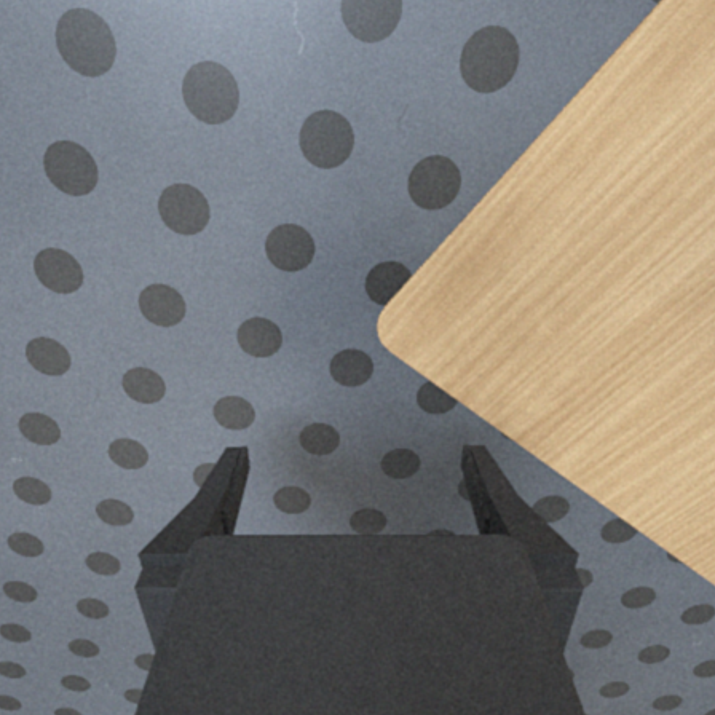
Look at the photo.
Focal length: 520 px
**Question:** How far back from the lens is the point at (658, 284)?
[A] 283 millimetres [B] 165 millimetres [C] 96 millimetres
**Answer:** B

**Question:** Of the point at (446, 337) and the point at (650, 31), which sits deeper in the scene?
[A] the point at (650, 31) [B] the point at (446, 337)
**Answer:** B

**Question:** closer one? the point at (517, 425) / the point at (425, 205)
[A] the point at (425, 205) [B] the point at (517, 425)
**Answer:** A

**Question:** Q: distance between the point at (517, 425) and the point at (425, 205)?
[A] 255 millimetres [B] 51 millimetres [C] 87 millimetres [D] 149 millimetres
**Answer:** C

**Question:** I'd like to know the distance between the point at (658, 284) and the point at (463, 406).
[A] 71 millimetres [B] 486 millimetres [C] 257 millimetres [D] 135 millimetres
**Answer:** A

